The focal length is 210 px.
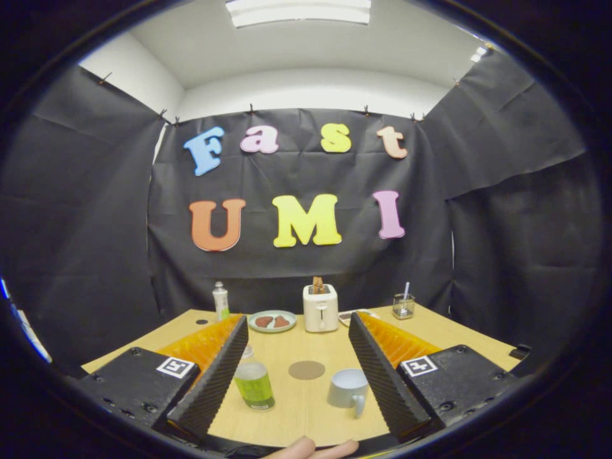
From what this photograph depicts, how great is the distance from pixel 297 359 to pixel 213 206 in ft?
2.986

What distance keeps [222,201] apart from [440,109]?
1.562m

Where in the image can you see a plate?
(352, 314)

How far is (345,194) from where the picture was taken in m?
1.083

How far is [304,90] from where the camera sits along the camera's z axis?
1.221 m

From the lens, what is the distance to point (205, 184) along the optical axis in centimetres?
103.1

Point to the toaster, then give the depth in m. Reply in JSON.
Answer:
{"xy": [319, 308], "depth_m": 0.665}

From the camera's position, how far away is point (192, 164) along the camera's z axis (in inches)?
41.10

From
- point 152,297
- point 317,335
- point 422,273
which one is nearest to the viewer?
point 317,335

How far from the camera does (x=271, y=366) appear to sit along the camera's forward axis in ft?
1.390

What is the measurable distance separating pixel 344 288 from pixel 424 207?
2.378 ft

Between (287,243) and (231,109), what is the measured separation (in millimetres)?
1155

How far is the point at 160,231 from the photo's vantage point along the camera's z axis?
904 mm

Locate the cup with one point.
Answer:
[349,387]

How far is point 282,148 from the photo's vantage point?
1105 millimetres

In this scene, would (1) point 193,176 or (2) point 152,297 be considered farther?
(1) point 193,176

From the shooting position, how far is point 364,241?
103.2 cm

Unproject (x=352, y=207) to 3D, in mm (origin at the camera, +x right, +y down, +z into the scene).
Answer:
(245, -134, 1068)

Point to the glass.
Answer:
(403, 306)

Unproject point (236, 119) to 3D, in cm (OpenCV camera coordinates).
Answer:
(-45.5, -84.0, 111.6)

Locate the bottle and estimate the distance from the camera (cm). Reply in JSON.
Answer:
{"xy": [254, 381], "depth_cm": 22.7}
